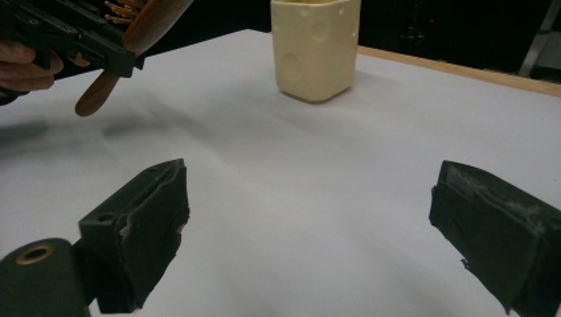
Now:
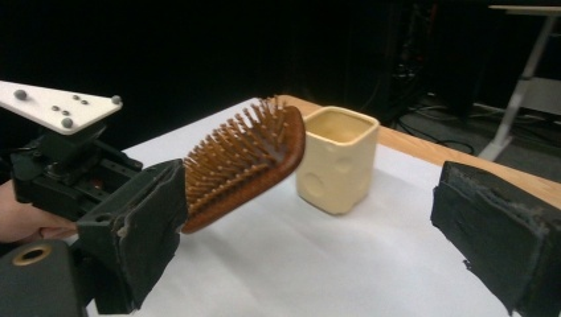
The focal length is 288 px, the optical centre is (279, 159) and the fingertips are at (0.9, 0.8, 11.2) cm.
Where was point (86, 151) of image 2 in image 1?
out of view
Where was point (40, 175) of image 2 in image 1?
out of view
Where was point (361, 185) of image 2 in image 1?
[343, 70]
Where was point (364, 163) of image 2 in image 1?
[345, 36]
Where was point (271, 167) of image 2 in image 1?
out of view
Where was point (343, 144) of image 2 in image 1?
[319, 5]
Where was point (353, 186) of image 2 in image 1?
[334, 66]
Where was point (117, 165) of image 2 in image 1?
[67, 1]
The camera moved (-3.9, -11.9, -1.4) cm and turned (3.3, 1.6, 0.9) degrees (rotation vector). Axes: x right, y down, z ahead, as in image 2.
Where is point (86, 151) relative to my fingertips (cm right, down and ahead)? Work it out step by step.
Same point in image 1: out of view, so can't triangulate
Estimated depth ≈ 24.1 cm
Right of the camera ≈ -16.3 cm
Down from the camera ≈ -0.7 cm
Offset = (right, down, depth) - fingertips = (-16.3, -0.7, 24.1) - (0.9, 0.8, 11.2) = (-17.2, -1.5, 12.9) cm
Would closing now pinch that exact spot? no
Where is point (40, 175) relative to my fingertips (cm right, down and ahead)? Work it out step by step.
Same point in image 1: out of view, so can't triangulate
Estimated depth ≈ 22.0 cm
Right of the camera ≈ -18.5 cm
Down from the camera ≈ 1.2 cm
Offset = (right, down, depth) - fingertips = (-18.5, 1.2, 22.0) - (0.9, 0.8, 11.2) = (-19.4, 0.4, 10.8) cm
Would closing now pinch that exact spot? no
